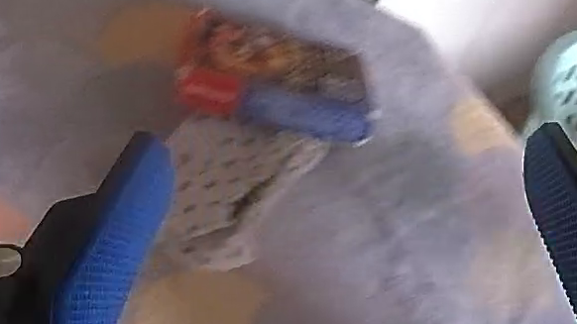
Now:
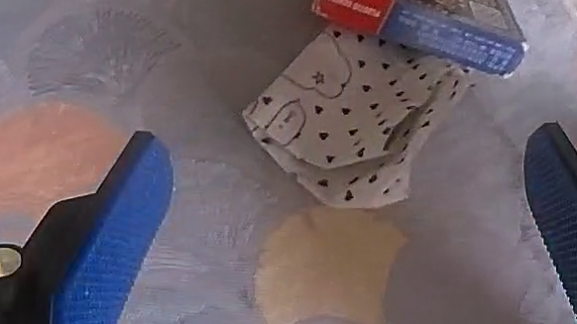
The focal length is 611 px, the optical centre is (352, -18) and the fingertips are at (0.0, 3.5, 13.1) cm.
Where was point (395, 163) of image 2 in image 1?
[243, 231]
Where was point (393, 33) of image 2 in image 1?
[249, 113]
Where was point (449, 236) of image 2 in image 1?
[308, 290]
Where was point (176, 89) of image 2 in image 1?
[63, 176]
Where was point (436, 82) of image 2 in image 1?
[286, 156]
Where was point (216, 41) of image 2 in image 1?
[98, 130]
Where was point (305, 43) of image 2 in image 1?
[175, 126]
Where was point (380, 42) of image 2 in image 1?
[242, 121]
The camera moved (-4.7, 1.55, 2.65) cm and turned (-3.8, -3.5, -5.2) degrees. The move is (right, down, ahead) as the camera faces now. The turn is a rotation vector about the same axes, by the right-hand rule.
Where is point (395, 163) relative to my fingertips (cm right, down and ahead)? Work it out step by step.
Match in image 1: (243, 231)
Lens distortion: too large to triangulate
Depth: about 21.1 cm
Right of the camera: about 1.5 cm
Down from the camera: about 6.5 cm
From the fingertips = (right, down, depth) - fingertips = (1.5, 6.5, 21.1) - (0.0, 3.5, 13.1) = (1.5, 3.0, 8.0) cm
Between the fingers? no
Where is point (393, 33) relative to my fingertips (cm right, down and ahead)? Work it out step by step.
Match in image 1: (249, 113)
Lens distortion: small
Corrected for the turn = (249, 113) rotated by (3.8, 3.5, 5.2) degrees = (279, 62)
Shift in x = 279 - 393 = -114 px
Pixels from centre = 279 - 352 = -73 px
Depth = (focal length * move right - pixels from centre * move ahead) / shift = (611 * (-4.7) - (-73) * 2.65) / (-114) = (-2871.7 - (-193.45)) / (-114) = -2678.25 / (-114) = 23.5 cm
Right of the camera = (x - centre x) * depth / focal length = (393 - 352) * 23.5 / 611 = 1.6 cm
Down from the camera = (y - centre y) * depth / focal length = (33 - (-18)) * 23.5 / 611 = 2.0 cm
From the fingertips = (right, down, depth) - fingertips = (1.6, 2.0, 23.5) - (0.0, 3.5, 13.1) = (1.6, -1.5, 10.4) cm
Between the fingers? no
